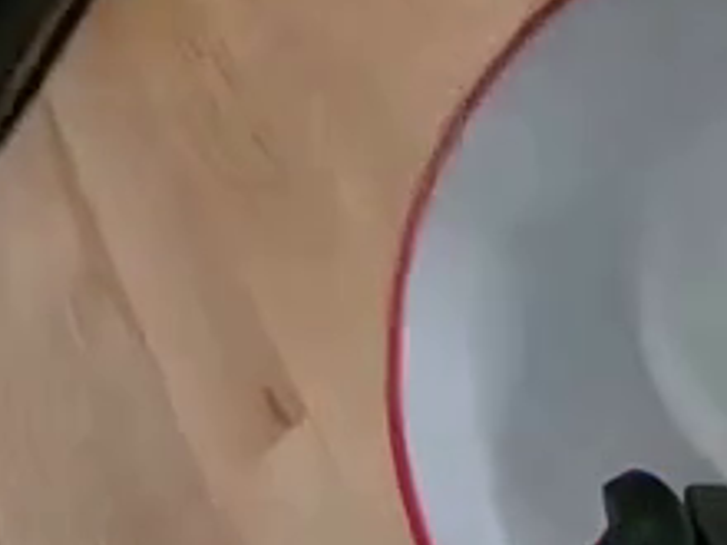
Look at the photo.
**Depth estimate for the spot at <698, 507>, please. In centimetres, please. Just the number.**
9.2

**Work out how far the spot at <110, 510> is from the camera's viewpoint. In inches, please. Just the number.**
14.9

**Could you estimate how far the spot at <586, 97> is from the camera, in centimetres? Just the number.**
15.6

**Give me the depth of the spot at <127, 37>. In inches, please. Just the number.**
19.0

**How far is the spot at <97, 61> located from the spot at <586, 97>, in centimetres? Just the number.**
36.7

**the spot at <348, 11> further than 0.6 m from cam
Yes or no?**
no

